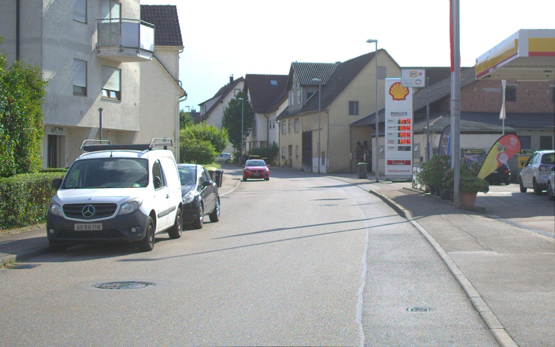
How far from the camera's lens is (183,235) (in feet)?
64.3

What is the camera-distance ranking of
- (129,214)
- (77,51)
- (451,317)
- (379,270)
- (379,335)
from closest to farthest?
(379,335) → (451,317) → (379,270) → (129,214) → (77,51)

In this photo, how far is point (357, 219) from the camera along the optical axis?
25.6m

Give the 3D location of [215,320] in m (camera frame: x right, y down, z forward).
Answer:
(-0.58, 1.44, 9.53)

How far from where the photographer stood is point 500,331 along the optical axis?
29.1 ft

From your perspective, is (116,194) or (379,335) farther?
(116,194)

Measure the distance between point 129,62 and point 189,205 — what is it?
74.0 ft

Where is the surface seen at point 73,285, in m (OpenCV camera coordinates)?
(-2.51, 1.42, 12.31)

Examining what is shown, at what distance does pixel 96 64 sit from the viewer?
128ft

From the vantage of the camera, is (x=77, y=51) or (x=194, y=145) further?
(x=194, y=145)

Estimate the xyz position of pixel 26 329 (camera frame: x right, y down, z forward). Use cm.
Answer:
(-225, 144, 896)

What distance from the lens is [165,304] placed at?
10.6 meters

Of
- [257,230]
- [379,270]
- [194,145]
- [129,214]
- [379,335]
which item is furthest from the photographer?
[194,145]

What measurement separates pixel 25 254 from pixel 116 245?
164 centimetres

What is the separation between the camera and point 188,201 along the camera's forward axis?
19.7 meters

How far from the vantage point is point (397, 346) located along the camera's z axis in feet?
27.1

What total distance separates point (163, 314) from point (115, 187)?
25.2 feet

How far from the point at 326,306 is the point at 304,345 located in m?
2.37

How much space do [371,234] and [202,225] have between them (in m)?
4.07

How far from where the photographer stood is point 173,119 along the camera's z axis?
55.0m

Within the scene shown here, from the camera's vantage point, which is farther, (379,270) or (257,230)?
(257,230)

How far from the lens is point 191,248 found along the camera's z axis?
1771 centimetres

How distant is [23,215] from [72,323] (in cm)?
1119
